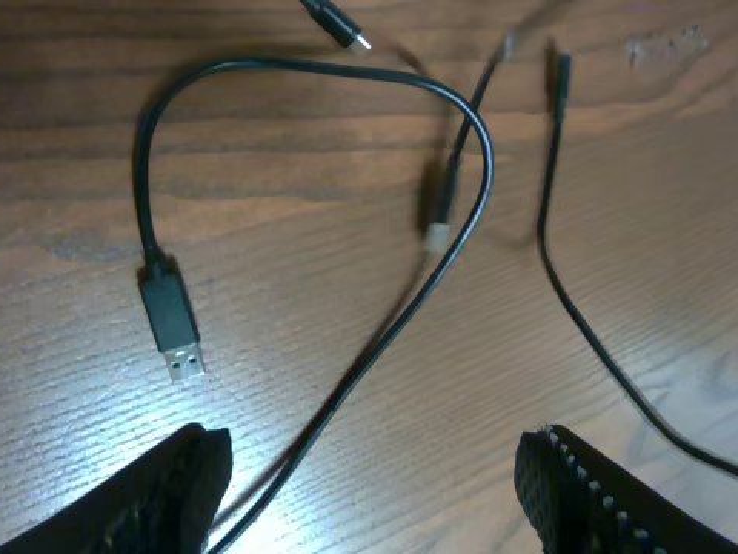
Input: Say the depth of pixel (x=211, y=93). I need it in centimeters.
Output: The depth is 18.7 cm.
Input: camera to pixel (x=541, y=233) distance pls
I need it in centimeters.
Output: Estimated at 27.2 cm.
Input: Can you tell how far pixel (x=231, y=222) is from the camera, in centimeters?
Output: Around 19.6 cm.
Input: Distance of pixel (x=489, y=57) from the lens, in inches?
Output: 9.6 in or so.
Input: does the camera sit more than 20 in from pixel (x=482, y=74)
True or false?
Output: false
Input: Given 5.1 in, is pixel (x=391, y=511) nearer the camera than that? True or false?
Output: false
